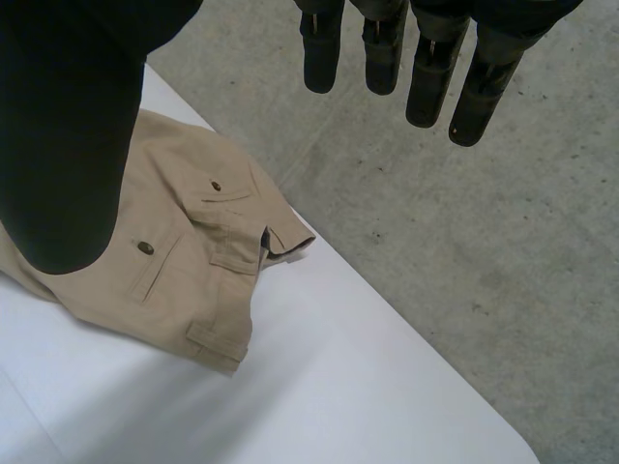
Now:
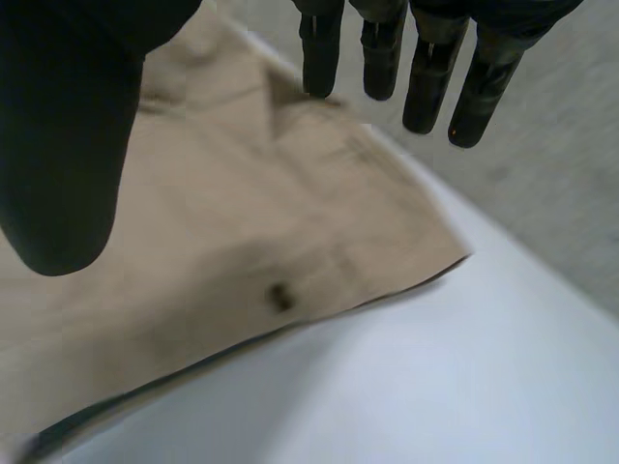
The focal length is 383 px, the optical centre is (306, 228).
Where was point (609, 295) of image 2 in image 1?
[465, 359]
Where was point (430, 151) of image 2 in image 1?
[316, 209]
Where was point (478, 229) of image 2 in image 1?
[349, 292]
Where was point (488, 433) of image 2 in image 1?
out of view
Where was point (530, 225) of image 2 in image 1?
[401, 289]
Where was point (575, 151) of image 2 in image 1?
[439, 224]
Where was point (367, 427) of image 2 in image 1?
out of view
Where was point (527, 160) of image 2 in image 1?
[400, 228]
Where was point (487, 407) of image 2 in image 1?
out of view
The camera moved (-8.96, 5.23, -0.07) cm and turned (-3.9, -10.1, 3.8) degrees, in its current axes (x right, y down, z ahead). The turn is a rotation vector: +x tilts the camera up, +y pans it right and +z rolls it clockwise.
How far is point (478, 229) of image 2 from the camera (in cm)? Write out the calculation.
Match in image 1: (349, 292)
Lens distortion: small
With the camera's turn undone = (349, 292) rotated by (3.9, 10.1, -3.8) degrees = (422, 262)
Shift in x = 422 - 478 = -56 px
Pixels from centre = 422 - 306 = 116 px
Depth = (focal length * move right - pixels from centre * move ahead) / shift = (383 * (-8.96) - 116 * (-0.07)) / (-56) = (-3431.68 - (-8.12)) / (-56) = -3423.56 / (-56) = 61.1 cm
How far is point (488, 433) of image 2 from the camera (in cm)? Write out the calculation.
Match in image 1: out of view, so can't triangulate
Estimated depth: about 26.5 cm
